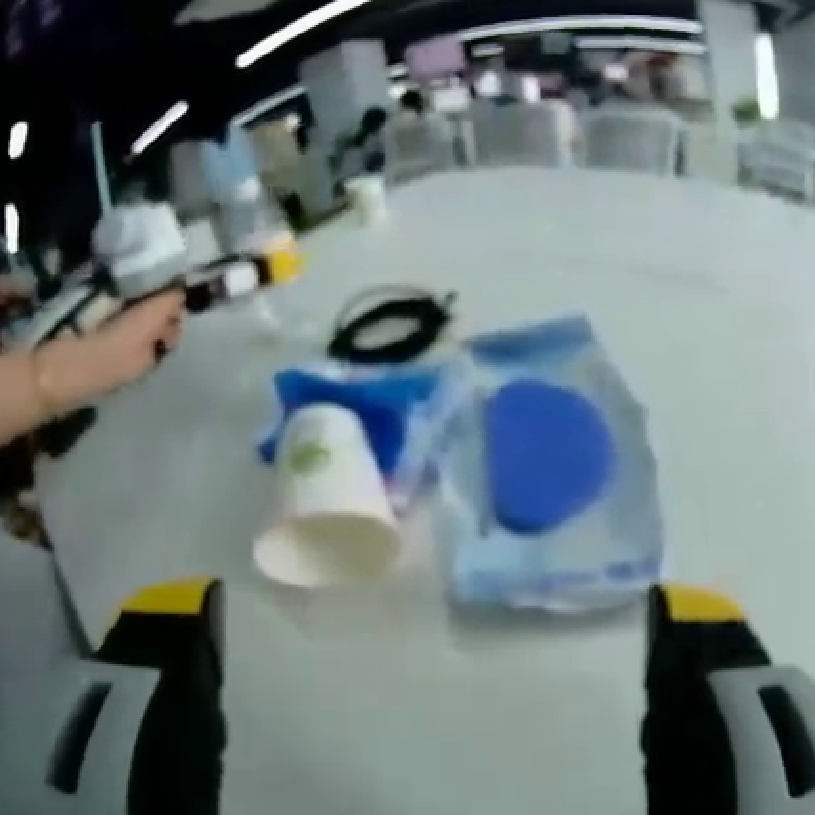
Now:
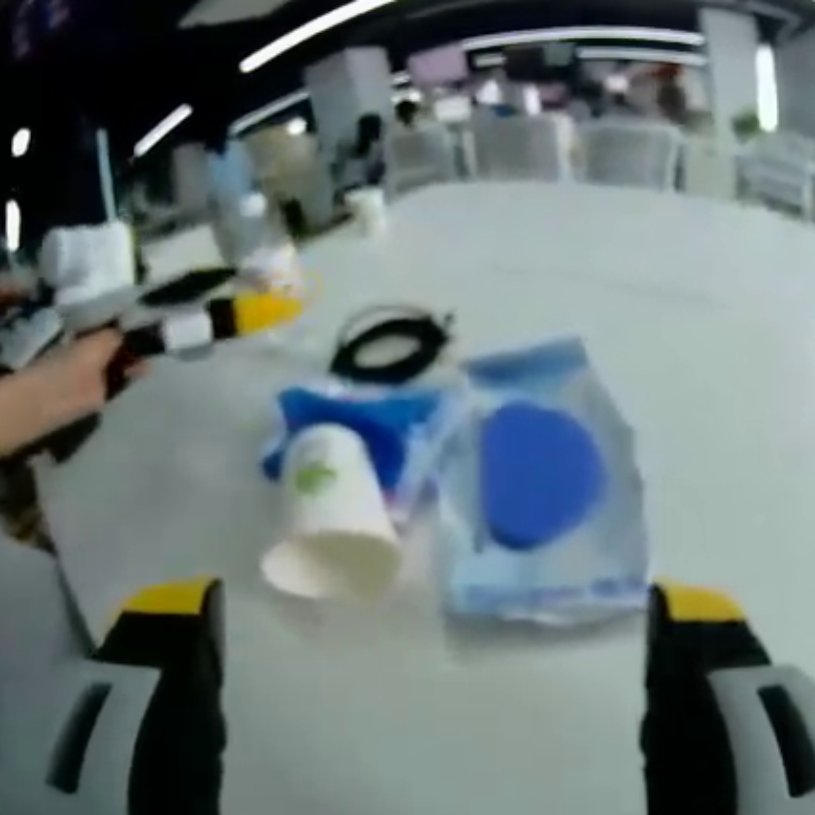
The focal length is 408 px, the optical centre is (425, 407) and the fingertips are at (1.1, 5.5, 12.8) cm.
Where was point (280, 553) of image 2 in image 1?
[273, 538]
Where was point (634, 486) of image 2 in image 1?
[646, 466]
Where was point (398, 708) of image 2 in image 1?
[399, 703]
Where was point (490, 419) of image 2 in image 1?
[494, 399]
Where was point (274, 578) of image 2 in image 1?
[267, 566]
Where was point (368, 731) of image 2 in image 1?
[367, 727]
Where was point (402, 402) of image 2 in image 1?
[401, 382]
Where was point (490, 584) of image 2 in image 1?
[496, 569]
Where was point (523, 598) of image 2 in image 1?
[531, 583]
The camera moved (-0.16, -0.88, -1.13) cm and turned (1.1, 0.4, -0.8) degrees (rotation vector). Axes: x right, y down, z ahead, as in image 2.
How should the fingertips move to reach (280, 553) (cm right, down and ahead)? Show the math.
In image 1: (273, 538)
Lens distortion: noticeable, but triangulation still works here
Corrected for the turn = (273, 538) rotated by (-1.1, -0.4, 0.8) degrees = (267, 545)
Disparity in x = 267 - 280 = -13 px
Pixels from centre = 267 - 425 = -158 px
Depth = (focal length · move right - pixels from centre · move ahead) / disparity = (408 · (-0.16) - (-158) · (-1.13)) / (-13) = (-65.28 - 178.54) / (-13) = -243.82 / (-13) = 18.8 cm
Right of the camera ≈ -7.4 cm
Down from the camera ≈ 7.4 cm
Offset = (right, down, depth) - fingertips = (-7.4, 7.4, 18.8) - (1.1, 5.5, 12.8) = (-8.5, 1.9, 6.0) cm
Would closing now pinch that exact spot? no
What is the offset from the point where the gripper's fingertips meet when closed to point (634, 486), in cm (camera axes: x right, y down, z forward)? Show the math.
In image 1: (646, 466)
Lens distortion: too large to triangulate
Depth ≈ 21.1 cm
Right of the camera ≈ 12.1 cm
Down from the camera ≈ 4.6 cm
Offset = (right, down, depth) - fingertips = (12.1, 4.6, 21.1) - (1.1, 5.5, 12.8) = (11.0, -0.9, 8.3) cm
Would closing now pinch that exact spot? no
